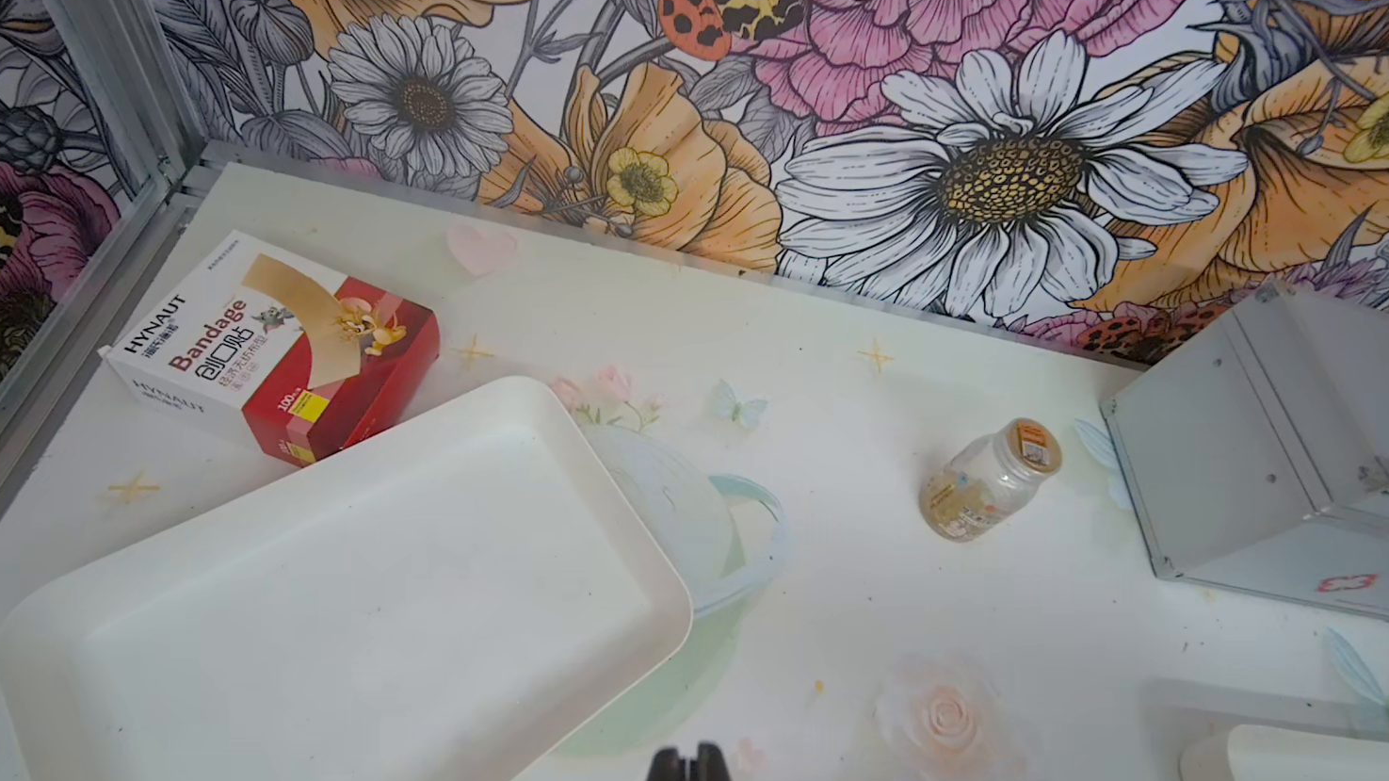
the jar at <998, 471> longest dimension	4.0 inches
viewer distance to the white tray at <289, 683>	12.5 inches
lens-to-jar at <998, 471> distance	16.3 inches
